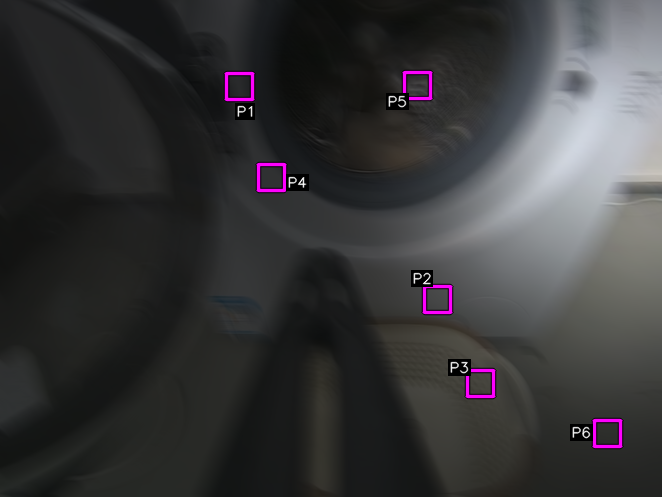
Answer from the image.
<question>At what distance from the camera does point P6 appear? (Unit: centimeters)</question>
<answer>The distance from the camera to point P6 is 51.4 cm.</answer>
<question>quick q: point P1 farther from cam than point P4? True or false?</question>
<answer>False.</answer>
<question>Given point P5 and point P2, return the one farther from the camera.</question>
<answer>Of point P5 and point P2, the one sitting further away is point P5.</answer>
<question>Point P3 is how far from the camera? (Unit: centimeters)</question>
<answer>Judging by eye, point P3 is 49.0 cm from the camera.</answer>
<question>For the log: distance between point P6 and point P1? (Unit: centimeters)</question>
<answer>distance from point P6 to point P1 is roughly 75.9 cm</answer>
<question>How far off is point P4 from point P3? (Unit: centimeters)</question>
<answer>Going straight from point P3 to point P4 covers 43.1 cm.</answer>
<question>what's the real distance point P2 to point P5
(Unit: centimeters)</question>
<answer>distance from point P2 to point P5 is roughly 43.6 cm</answer>
